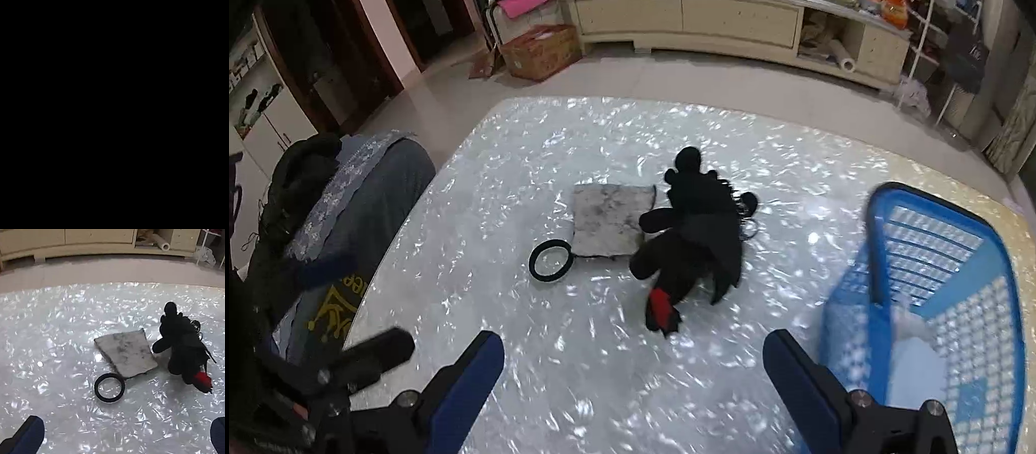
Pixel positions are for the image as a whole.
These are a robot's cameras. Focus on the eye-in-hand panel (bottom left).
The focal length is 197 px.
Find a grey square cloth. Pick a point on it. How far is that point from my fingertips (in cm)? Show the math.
Where the fingertips would meet: pixel (125, 410), depth ~ 13.1 cm
Grey square cloth: pixel (126, 355), depth ~ 32.5 cm
Forward = object depth - fingertip depth = 32.5 - 13.1 = 19.4 cm
Right of the fingertips ~ 0.2 cm
Down from the fingertips ~ -4.2 cm
Distance = sqrt(forward**2 + right**2 + down**2) = sqrt(19.4**2 + 0.2**2 + (-4.2)**2) = 19.9 cm
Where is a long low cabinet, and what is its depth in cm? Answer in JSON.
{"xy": [91, 231], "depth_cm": 124.7}
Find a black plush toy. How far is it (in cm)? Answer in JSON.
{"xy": [182, 350], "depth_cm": 29.5}
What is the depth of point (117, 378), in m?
0.30
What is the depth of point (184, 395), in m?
0.30
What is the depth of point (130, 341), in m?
0.34
